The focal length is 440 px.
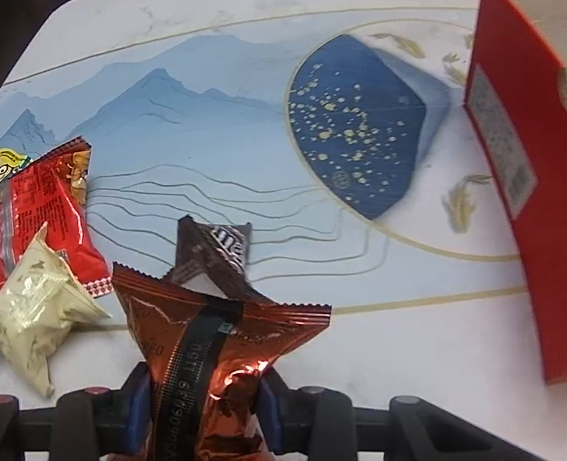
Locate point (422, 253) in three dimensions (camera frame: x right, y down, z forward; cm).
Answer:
(8.0, 1.2, 24.2)

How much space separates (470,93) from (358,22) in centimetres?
14.0

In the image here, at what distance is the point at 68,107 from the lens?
34.9 centimetres

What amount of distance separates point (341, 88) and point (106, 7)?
1.073ft

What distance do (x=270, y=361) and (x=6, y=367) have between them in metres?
0.196

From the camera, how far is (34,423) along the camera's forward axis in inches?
3.10

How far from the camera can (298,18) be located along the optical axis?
379 mm

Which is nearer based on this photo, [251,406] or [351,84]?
[251,406]

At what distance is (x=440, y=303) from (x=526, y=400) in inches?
2.85

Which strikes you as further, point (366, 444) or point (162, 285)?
point (162, 285)

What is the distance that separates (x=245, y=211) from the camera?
10.53 inches

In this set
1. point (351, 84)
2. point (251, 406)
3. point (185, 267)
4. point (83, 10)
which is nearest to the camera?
point (251, 406)

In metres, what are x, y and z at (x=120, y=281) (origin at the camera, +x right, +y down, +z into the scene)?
(-0.056, 0.017, 0.143)

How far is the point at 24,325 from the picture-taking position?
0.632 feet

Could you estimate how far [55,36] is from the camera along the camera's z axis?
43.4 centimetres

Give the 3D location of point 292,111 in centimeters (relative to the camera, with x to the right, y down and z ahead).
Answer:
(0.9, -8.6, 31.0)

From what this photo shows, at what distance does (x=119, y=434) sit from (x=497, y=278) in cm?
21.5

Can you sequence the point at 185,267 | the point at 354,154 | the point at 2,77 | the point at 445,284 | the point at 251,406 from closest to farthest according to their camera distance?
the point at 251,406
the point at 185,267
the point at 445,284
the point at 354,154
the point at 2,77

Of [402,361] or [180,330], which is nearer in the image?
[180,330]

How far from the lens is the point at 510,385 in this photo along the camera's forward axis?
197 mm

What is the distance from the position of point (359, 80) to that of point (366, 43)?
0.173 ft

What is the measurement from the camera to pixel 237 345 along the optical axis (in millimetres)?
129

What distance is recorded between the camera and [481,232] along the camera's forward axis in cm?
24.6
